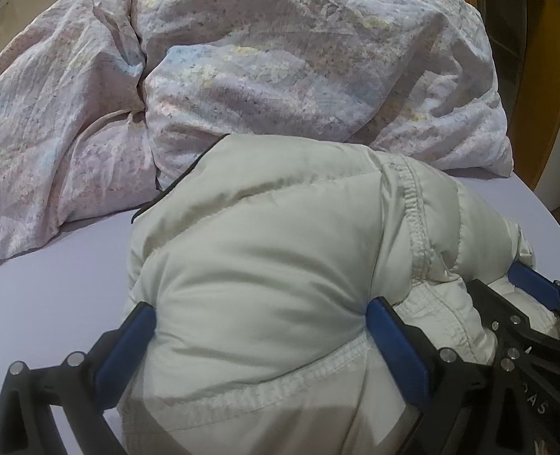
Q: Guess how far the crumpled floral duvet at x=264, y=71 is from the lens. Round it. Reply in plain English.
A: I'd estimate 0.22 m.
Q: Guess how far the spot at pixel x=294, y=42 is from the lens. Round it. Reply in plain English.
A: I'd estimate 0.21 m.
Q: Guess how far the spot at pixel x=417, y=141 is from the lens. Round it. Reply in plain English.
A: I'd estimate 0.26 m.
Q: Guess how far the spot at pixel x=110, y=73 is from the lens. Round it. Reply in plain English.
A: I'd estimate 0.20 m.
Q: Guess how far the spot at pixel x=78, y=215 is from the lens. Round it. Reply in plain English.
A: I'd estimate 0.24 m.
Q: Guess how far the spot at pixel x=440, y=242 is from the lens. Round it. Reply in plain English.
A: I'd estimate 0.12 m.
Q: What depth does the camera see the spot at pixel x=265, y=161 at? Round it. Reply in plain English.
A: I'd estimate 0.11 m.
